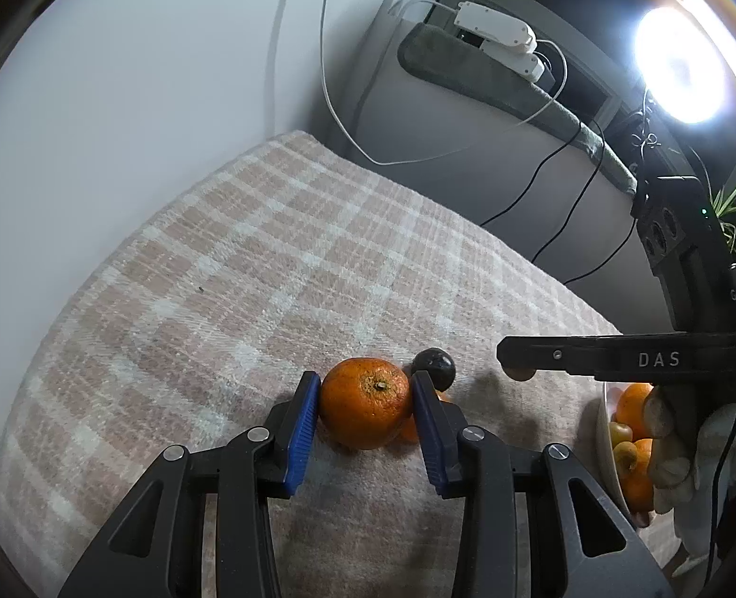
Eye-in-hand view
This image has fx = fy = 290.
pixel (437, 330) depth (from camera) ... 0.19 m
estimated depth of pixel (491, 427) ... 0.16 m
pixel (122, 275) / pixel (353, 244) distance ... 0.16 m
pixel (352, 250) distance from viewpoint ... 0.20 m
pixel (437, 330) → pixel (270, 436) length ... 0.14 m
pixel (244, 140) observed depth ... 0.22 m
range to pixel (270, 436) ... 0.08 m
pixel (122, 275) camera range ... 0.12 m
